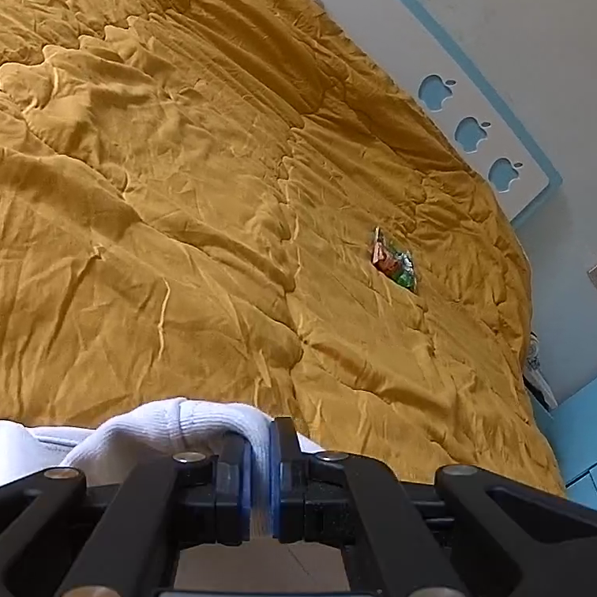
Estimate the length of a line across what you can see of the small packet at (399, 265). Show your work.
Real size ≈ 10.2 cm
Endpoints: (372, 243), (415, 279)
Apparent size = √((415 - 372)² + (279 - 243)²) = 56 px
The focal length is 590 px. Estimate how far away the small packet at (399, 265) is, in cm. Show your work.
Depth = focal length · real size / apparent size = 590 · 10.2 / 56 = 107.5 cm
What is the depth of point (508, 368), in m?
1.251
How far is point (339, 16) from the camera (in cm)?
155.4
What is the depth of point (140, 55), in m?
0.755
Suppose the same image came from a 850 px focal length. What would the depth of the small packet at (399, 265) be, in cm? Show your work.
Depth = focal length · real size / apparent size = 850 · 10.2 / 56 = 154.8 cm
